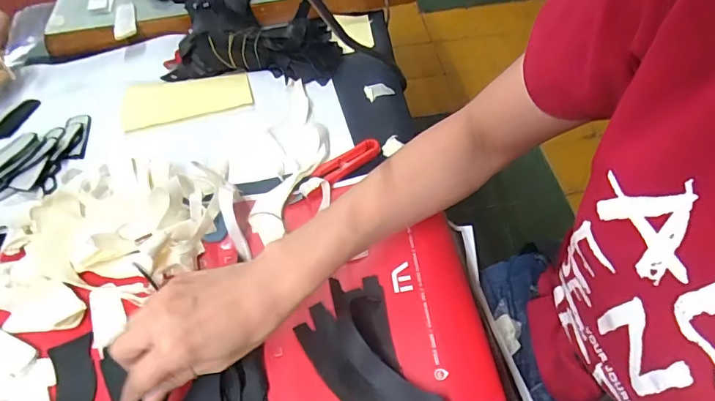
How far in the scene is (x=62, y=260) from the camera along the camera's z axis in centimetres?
42.4

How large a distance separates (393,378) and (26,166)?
455 millimetres

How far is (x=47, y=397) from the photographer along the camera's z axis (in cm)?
36.9

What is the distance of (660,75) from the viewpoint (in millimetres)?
225

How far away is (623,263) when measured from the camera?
25.4 centimetres

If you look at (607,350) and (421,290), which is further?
(421,290)

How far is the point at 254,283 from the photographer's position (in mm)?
323

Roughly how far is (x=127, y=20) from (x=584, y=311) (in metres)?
0.685

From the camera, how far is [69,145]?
533 millimetres

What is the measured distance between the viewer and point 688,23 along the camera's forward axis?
0.691ft

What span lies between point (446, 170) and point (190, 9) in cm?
47.3

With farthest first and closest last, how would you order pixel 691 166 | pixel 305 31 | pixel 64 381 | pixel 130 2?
pixel 130 2, pixel 305 31, pixel 64 381, pixel 691 166

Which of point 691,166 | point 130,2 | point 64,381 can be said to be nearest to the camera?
point 691,166

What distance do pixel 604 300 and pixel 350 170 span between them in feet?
0.900

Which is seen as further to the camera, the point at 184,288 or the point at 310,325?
the point at 310,325

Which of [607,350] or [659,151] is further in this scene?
[607,350]

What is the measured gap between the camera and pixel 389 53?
720 mm

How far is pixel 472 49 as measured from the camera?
1.775 m

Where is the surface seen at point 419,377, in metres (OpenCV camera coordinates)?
(0.047, 0.136, 0.357)

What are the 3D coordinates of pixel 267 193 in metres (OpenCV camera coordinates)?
(-0.093, -0.007, 0.481)

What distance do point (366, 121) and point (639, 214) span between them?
1.165 feet

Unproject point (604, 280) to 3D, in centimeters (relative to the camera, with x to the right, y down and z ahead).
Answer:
(14.4, 4.7, 27.2)

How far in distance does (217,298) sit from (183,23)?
0.498 meters
